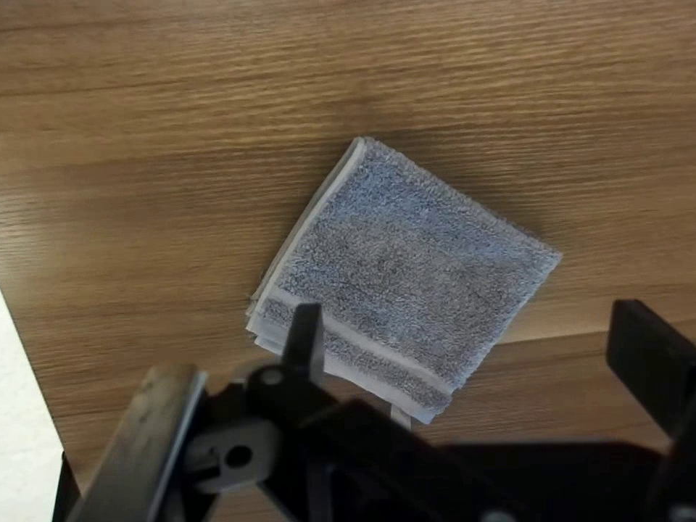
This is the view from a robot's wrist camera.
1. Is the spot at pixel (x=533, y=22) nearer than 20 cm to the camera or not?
no
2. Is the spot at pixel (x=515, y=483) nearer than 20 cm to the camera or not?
yes
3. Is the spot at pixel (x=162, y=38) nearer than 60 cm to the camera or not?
yes
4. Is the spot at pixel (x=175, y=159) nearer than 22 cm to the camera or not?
no
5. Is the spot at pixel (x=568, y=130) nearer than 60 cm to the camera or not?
yes
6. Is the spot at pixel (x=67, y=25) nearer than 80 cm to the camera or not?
yes
